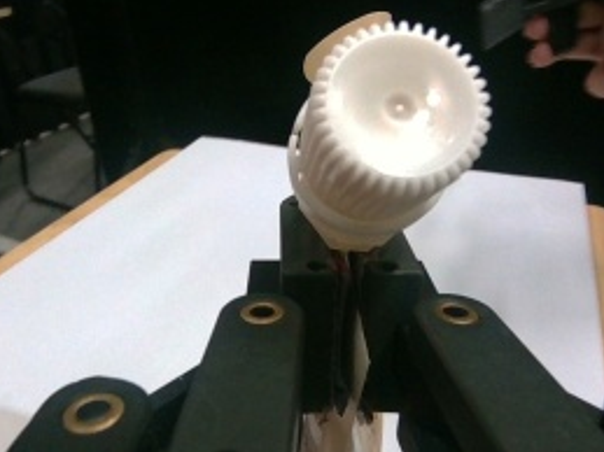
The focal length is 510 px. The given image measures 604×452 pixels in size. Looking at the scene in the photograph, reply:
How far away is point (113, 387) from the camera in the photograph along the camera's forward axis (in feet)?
0.20

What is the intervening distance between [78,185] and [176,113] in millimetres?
725

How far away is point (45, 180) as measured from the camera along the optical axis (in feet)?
6.79

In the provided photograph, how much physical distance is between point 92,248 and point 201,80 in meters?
1.07

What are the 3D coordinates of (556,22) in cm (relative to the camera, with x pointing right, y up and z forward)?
(15.4, 12.4, 31.0)

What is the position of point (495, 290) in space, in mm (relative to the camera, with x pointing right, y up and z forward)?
(161, -53, 430)

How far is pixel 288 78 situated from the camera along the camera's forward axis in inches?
53.08

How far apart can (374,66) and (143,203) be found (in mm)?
537

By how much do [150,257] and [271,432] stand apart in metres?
0.45

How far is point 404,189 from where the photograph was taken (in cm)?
7.1

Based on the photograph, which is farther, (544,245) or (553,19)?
(544,245)

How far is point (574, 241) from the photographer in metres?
0.49

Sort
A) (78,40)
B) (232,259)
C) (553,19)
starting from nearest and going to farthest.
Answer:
(553,19) < (232,259) < (78,40)

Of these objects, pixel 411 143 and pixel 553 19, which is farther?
pixel 553 19

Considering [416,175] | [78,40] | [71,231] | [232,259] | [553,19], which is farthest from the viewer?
[78,40]

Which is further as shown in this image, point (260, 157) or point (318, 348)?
point (260, 157)

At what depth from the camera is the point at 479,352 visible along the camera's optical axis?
6.5 cm

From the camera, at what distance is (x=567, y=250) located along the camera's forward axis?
0.47 m

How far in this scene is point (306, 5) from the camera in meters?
1.25

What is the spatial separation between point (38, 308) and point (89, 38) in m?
1.23

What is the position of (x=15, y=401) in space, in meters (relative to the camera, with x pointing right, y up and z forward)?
(-0.194, -0.119, 0.335)

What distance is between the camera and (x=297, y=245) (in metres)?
0.09

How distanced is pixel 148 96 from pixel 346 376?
1.61 m
